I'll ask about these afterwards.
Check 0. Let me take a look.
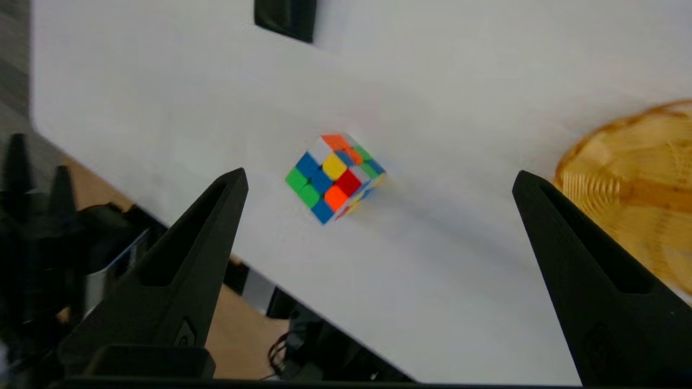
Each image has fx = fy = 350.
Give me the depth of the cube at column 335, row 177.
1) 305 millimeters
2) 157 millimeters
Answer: 1
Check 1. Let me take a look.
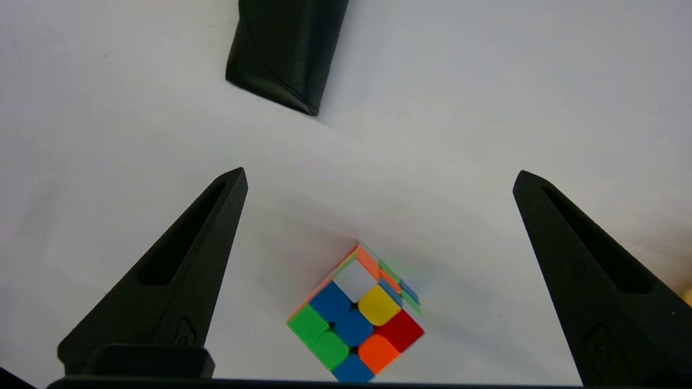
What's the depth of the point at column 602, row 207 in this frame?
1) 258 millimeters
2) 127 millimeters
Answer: 1
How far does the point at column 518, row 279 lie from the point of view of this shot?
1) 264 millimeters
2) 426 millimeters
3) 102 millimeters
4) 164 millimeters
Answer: 1
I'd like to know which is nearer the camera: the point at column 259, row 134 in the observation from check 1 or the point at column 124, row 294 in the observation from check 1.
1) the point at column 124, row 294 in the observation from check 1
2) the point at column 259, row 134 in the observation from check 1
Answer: 1
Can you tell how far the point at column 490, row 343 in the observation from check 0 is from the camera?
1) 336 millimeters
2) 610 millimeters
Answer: 1
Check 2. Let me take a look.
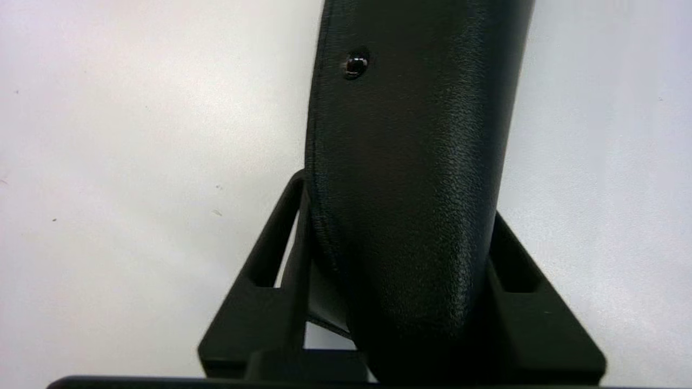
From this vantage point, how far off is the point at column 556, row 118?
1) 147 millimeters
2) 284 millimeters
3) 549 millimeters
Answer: 1
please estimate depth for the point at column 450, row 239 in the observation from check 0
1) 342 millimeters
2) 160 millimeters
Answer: 1
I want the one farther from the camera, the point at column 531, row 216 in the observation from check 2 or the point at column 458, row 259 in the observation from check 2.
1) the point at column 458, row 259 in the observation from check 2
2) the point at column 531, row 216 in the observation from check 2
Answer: 2
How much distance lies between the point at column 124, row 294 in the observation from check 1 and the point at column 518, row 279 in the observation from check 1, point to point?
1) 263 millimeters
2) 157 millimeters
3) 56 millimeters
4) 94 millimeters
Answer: 1
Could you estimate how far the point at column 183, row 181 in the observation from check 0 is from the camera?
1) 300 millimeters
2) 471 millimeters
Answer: 2
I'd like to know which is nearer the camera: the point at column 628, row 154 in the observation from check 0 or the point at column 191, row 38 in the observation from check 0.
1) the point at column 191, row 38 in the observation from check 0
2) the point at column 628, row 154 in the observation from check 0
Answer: 2
